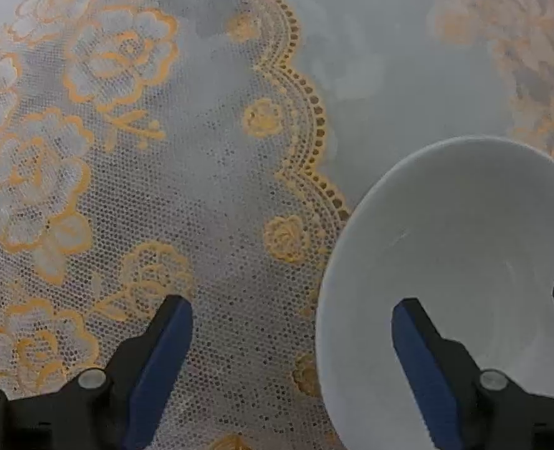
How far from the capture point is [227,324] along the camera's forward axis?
15.8cm

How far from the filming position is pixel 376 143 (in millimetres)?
177

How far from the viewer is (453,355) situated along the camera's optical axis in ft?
0.262

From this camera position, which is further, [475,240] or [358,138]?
[358,138]

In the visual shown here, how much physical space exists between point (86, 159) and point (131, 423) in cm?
14.1

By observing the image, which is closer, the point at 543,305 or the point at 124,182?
the point at 543,305

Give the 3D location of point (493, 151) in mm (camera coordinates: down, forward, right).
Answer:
(-24, 110, 72)

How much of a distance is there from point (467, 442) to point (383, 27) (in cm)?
20.9

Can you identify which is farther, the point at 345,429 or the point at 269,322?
the point at 269,322

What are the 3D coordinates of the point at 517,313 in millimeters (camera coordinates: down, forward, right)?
(38, 133, 99)

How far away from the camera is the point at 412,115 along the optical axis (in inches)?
7.15

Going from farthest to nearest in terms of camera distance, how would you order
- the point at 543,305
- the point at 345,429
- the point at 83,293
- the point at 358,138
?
the point at 358,138, the point at 83,293, the point at 543,305, the point at 345,429

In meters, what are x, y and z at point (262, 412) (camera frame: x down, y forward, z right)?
(0.081, 0.150, -0.007)

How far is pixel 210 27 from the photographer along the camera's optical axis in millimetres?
190

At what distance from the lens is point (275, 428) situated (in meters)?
0.149

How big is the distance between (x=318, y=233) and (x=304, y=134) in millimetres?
48

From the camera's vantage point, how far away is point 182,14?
19.1cm

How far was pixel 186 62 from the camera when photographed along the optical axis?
18.4cm

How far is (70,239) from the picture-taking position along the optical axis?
16.3 centimetres

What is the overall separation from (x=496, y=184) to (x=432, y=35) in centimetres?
12.7

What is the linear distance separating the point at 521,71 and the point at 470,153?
14.6 cm

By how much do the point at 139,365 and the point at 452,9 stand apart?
25.7 centimetres

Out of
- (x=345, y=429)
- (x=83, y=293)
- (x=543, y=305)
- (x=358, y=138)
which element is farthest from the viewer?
(x=358, y=138)
